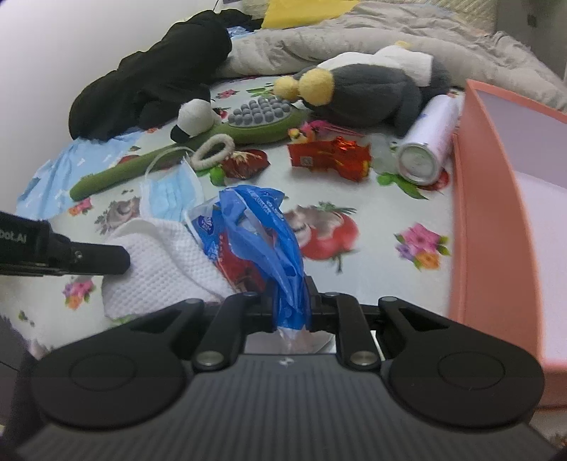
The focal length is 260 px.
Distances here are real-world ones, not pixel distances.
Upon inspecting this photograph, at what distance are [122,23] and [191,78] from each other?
1.214m

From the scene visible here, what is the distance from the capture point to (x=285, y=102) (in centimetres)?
38.2

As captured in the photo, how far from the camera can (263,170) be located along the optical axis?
350 mm

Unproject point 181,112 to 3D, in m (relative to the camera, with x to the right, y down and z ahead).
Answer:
(-0.163, -0.162, 0.354)

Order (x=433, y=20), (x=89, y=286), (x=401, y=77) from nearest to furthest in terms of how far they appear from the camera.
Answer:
(x=89, y=286), (x=401, y=77), (x=433, y=20)

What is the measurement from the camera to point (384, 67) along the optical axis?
31.1 cm

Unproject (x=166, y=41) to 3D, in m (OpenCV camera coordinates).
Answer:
(-0.300, -0.435, 0.485)

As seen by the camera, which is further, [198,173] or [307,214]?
[198,173]

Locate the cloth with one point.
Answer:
[160,262]

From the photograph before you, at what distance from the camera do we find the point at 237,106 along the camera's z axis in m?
0.504

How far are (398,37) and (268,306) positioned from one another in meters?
0.683

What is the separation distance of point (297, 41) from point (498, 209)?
0.617 metres

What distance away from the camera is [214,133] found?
0.384 m

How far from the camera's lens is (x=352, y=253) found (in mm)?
243

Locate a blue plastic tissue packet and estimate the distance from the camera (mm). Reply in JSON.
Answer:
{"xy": [262, 227], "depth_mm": 138}

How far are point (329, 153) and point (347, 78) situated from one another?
103 millimetres

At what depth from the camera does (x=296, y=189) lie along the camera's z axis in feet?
1.036

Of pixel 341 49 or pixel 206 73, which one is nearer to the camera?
pixel 341 49

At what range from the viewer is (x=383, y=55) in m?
0.369
